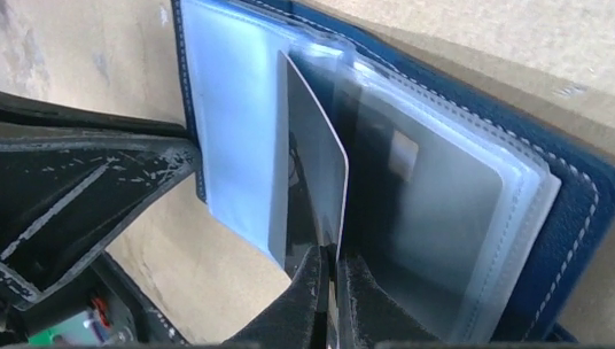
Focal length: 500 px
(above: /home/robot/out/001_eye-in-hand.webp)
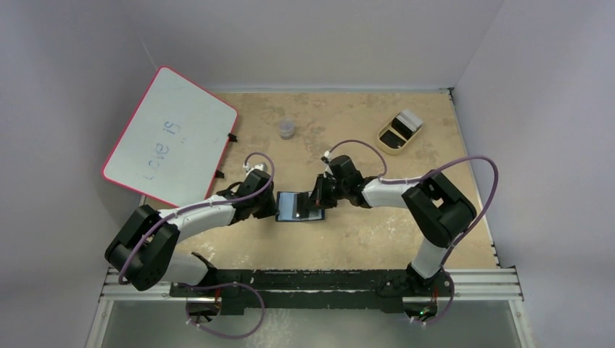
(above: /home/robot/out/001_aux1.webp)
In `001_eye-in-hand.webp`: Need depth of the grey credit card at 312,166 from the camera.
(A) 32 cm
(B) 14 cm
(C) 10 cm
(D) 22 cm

B

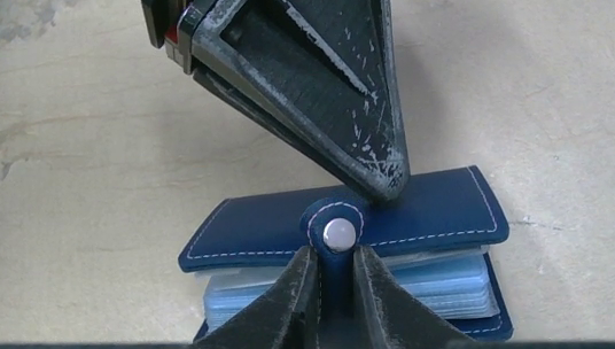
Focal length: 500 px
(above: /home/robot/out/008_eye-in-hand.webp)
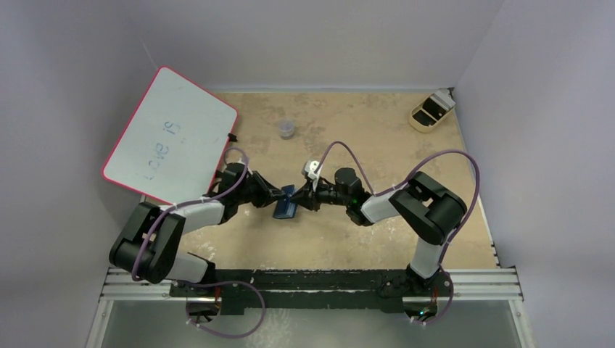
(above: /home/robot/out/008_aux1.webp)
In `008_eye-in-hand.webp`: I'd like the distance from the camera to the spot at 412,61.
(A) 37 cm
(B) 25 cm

B

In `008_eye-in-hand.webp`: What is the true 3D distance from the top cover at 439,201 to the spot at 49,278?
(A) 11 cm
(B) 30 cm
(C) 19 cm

C

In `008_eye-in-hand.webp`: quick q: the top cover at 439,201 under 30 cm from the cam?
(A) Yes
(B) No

A

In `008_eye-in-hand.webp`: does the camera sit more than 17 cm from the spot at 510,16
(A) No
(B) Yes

B

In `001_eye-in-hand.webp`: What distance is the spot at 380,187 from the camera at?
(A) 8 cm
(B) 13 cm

B

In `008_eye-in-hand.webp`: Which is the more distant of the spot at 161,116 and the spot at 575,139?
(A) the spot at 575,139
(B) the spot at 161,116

B

